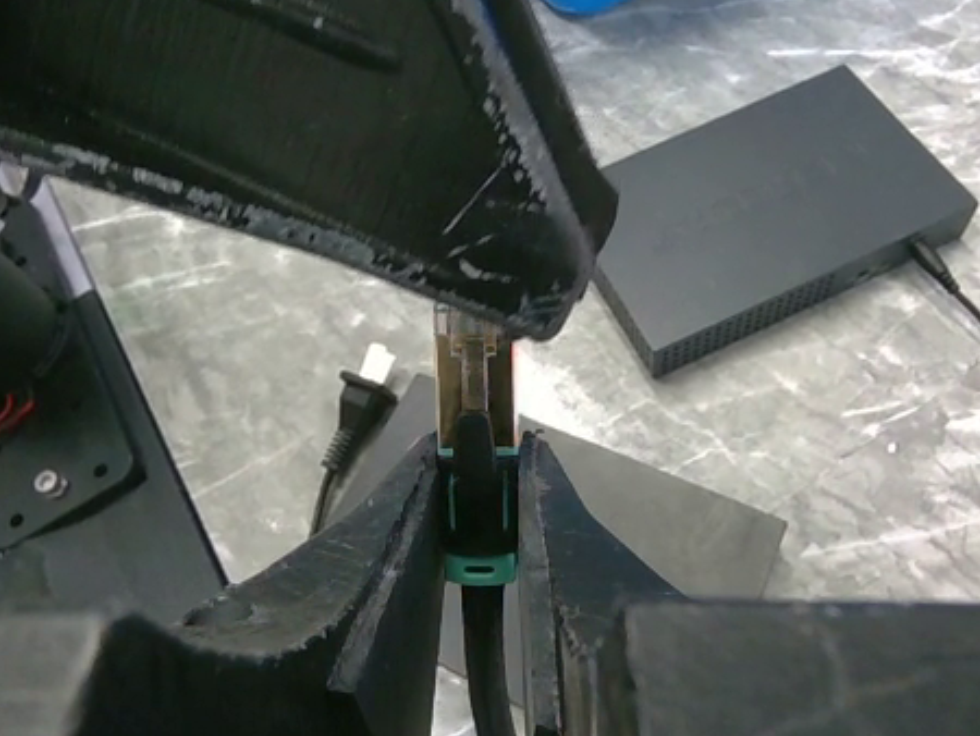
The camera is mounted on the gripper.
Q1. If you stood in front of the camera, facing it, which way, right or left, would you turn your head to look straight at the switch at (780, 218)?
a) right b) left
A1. b)

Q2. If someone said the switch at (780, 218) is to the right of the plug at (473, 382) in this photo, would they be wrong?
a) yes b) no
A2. b)

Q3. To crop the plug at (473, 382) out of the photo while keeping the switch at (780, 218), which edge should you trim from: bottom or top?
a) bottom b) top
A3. a)

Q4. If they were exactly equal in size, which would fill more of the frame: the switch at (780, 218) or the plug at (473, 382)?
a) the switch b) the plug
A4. b)

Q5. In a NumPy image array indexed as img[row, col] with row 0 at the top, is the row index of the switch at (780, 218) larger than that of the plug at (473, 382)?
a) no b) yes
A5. a)

